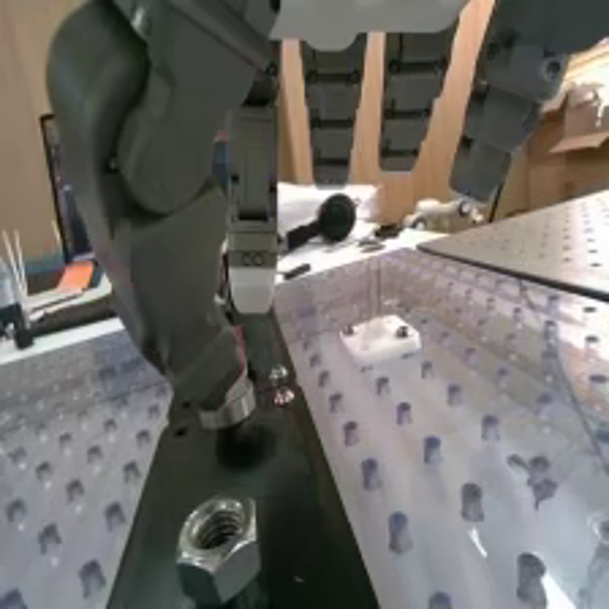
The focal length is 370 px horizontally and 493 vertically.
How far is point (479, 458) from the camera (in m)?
0.128
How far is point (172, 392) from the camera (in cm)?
23.0
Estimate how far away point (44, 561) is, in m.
0.131
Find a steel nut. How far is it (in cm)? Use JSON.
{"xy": [218, 555], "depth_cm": 8.1}
